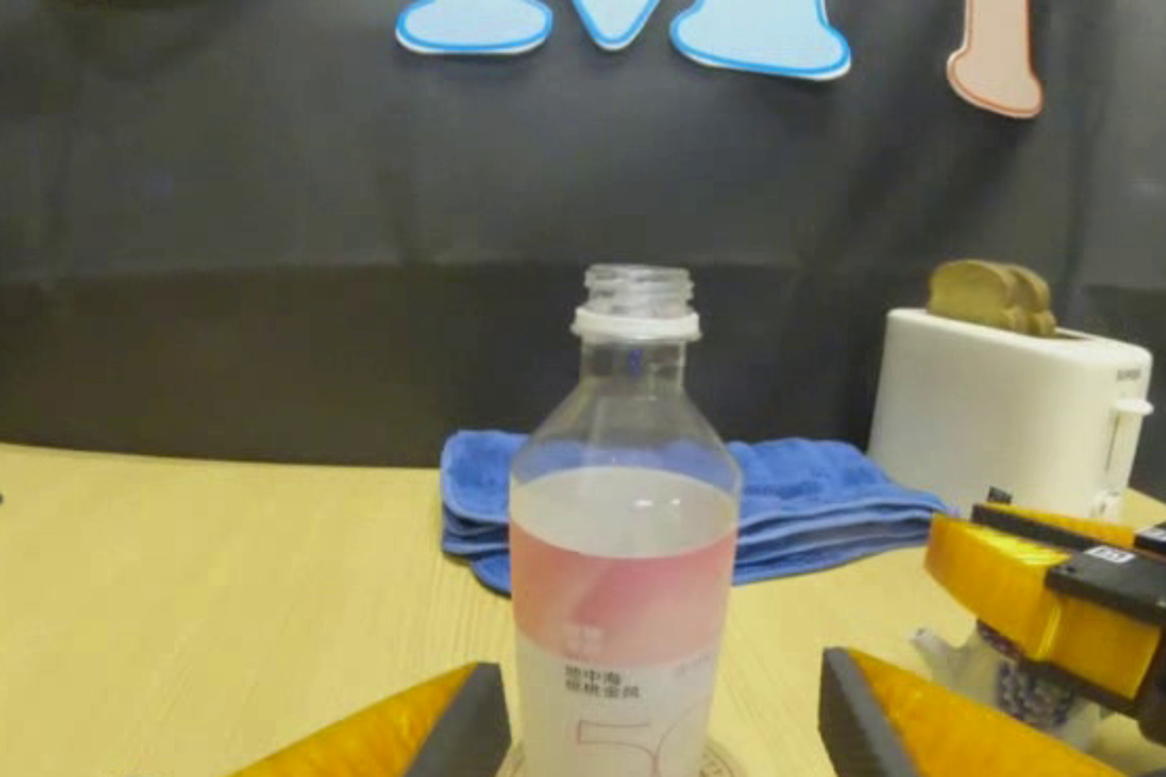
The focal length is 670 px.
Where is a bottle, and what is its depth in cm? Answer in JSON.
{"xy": [621, 479], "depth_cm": 14.8}
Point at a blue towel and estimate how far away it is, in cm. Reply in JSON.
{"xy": [828, 510], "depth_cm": 43.1}
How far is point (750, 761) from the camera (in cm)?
23.3
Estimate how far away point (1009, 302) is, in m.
0.446
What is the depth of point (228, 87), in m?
0.418
